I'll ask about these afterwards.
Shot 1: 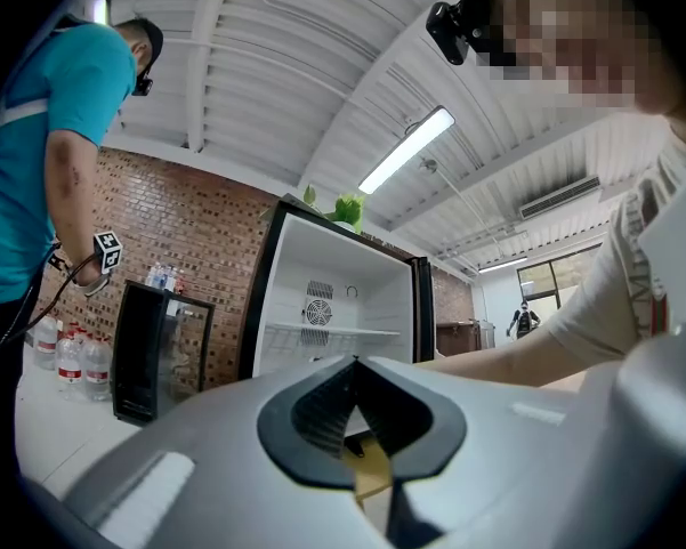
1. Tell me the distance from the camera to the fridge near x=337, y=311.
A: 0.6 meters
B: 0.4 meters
A
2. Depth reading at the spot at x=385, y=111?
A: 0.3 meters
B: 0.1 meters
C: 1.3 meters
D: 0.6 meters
C
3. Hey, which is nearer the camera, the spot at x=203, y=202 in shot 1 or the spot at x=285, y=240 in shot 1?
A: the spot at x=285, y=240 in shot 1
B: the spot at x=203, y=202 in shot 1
A
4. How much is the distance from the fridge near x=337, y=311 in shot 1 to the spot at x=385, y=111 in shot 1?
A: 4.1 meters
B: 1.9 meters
B
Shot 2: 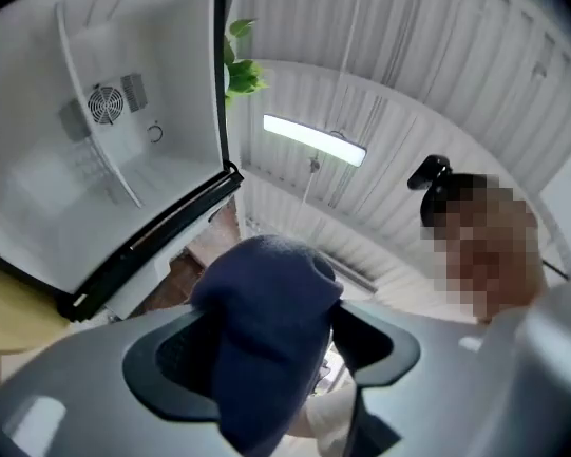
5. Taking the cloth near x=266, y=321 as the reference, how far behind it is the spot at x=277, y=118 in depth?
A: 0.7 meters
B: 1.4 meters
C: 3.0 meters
B
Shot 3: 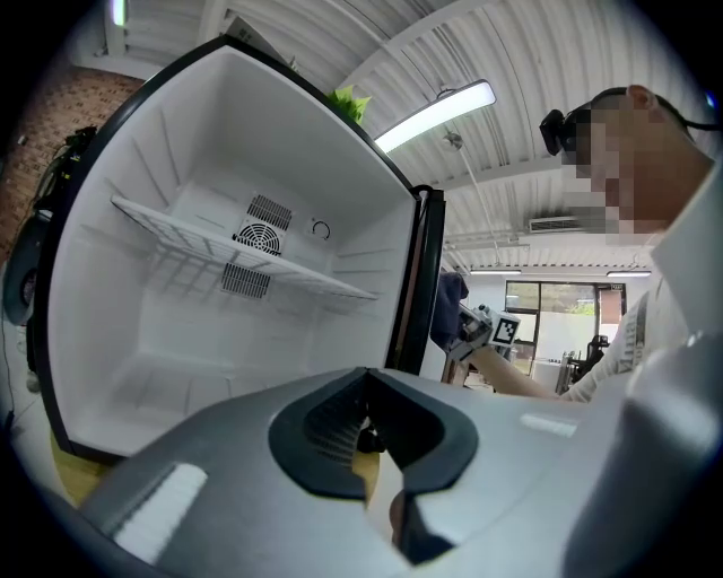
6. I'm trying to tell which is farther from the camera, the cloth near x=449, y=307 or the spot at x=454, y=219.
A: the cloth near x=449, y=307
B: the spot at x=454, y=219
B
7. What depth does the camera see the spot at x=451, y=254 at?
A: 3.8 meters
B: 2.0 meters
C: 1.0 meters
A
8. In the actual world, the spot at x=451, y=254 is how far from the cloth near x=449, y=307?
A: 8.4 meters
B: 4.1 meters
B
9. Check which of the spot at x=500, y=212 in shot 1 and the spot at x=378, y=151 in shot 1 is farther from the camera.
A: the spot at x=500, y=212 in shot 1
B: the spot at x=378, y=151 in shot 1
A
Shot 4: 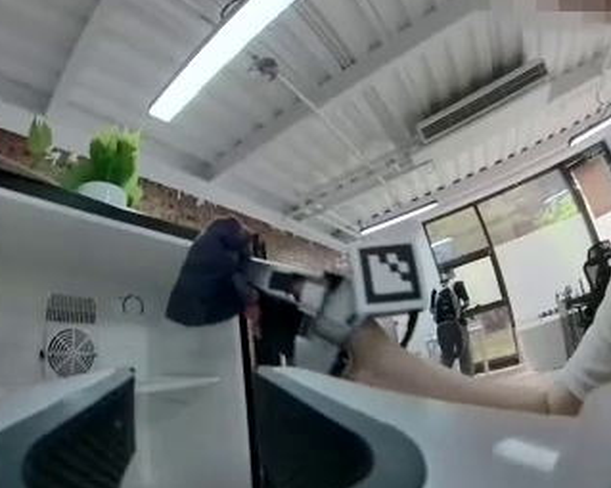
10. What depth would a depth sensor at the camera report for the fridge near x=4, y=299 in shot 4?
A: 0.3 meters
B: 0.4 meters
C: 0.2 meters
A
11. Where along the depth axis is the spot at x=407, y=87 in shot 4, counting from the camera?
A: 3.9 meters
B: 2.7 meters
B
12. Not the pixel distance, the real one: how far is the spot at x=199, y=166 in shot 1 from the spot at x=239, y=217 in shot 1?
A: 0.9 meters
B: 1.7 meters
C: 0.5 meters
A
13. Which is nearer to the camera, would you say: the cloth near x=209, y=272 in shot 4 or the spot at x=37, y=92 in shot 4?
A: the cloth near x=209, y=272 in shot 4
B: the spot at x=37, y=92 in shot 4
A
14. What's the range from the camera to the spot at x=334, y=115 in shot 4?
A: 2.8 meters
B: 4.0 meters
A
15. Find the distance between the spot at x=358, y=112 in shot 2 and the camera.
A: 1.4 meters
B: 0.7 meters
A
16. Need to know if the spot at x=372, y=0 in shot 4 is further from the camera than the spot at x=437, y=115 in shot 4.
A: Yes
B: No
B
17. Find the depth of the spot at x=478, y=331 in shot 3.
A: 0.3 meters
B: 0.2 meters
A
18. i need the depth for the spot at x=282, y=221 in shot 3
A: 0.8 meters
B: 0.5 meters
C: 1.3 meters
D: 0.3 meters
D
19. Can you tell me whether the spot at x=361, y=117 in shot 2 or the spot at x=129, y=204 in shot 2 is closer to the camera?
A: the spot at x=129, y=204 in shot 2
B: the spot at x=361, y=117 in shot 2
A
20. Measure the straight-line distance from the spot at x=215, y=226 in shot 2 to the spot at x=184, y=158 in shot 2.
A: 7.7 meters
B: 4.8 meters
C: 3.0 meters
C
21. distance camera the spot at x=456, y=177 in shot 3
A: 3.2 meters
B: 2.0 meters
B
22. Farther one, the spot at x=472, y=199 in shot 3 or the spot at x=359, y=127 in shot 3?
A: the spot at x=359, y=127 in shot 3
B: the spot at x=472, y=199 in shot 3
B
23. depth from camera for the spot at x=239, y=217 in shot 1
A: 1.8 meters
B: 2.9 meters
A
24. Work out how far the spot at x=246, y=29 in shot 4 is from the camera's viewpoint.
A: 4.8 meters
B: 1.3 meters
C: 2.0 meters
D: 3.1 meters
B
